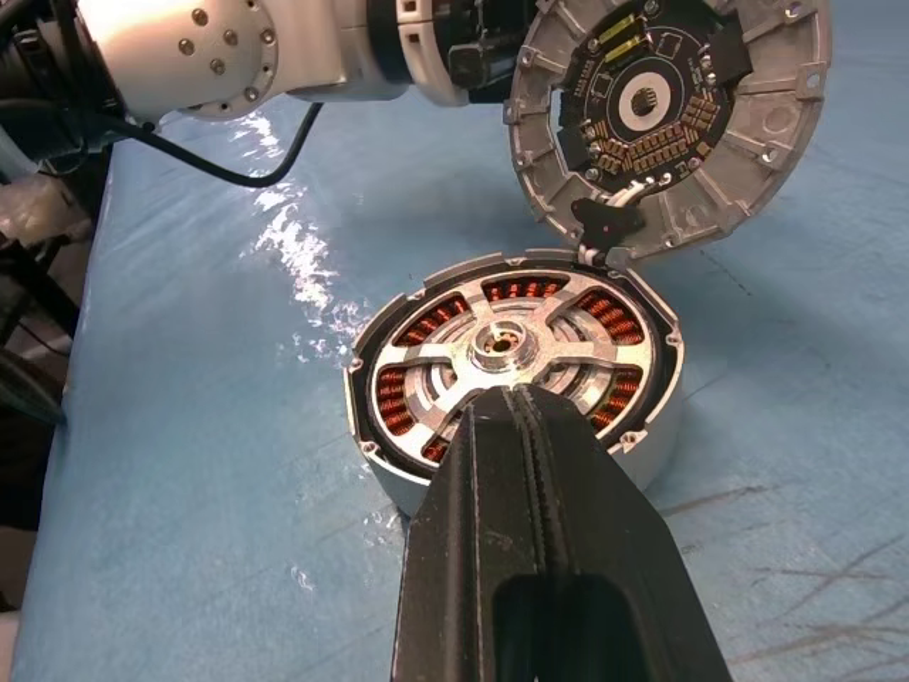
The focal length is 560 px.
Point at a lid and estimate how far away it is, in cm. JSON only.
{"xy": [689, 103], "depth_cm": 15.5}
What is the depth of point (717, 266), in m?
0.21
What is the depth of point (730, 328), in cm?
18.4
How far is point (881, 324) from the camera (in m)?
0.17
